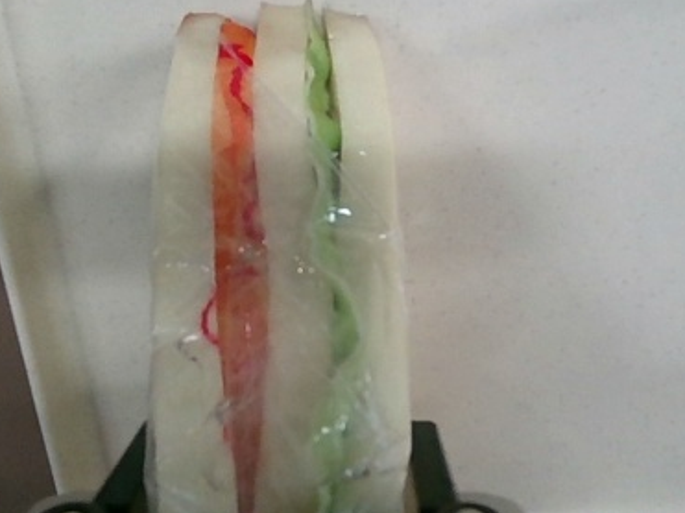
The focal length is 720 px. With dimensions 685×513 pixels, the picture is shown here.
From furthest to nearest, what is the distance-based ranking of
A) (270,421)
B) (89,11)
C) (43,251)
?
(43,251)
(89,11)
(270,421)

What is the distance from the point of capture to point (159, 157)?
134 mm

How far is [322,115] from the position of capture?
0.465 ft

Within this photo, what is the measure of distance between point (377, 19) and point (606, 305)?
94mm

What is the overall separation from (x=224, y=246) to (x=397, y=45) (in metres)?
0.074

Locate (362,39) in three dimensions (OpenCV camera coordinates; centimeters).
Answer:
(0.5, -5.0, 16.2)

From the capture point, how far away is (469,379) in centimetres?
19.6

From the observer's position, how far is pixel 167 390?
124mm

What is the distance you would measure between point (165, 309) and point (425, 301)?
0.274 feet

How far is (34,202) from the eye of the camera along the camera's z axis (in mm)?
194

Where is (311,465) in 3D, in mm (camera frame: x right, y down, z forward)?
(-5, 36, 125)

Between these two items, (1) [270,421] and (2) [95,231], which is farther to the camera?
(2) [95,231]

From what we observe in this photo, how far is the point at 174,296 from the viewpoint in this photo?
0.418 ft

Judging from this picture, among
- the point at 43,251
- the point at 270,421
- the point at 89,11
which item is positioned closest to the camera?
the point at 270,421

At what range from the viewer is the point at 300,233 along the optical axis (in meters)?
0.132

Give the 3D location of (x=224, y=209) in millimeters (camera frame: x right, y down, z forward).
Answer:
(-22, -9, 131)

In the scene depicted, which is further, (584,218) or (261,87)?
(584,218)

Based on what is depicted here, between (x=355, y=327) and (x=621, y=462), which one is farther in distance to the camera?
(x=621, y=462)

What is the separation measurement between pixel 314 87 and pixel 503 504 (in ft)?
0.292

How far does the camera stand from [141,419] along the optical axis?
0.210m

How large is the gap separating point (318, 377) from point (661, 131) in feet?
0.352

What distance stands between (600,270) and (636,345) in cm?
2.4

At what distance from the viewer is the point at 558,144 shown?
176 mm
